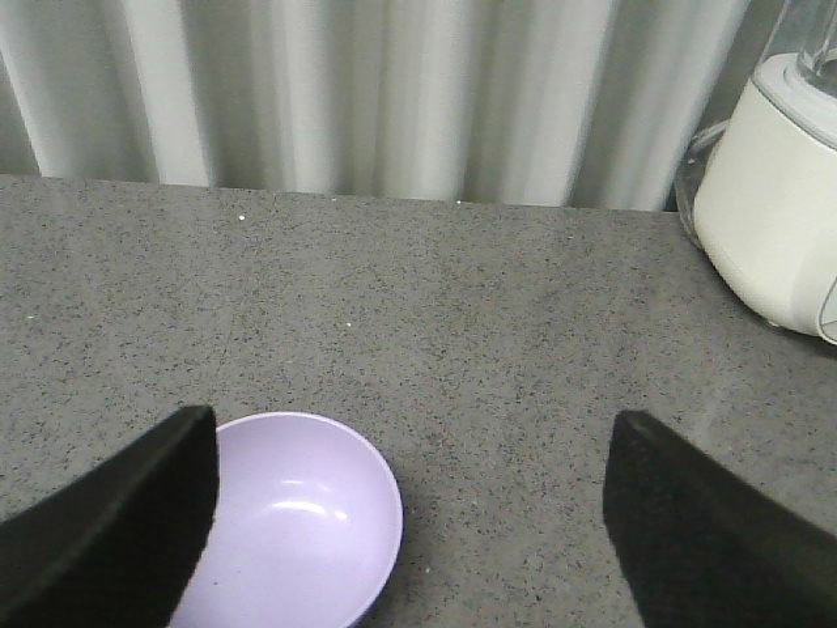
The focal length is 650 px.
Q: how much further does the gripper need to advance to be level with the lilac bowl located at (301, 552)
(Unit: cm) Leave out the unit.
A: 19.0
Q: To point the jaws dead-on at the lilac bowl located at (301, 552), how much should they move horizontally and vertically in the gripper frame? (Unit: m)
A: left: 0.063; down: 0.199
